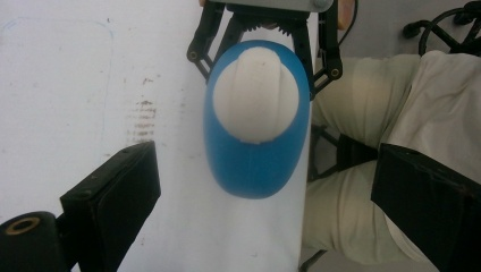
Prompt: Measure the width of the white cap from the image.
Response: approximately 3.7cm

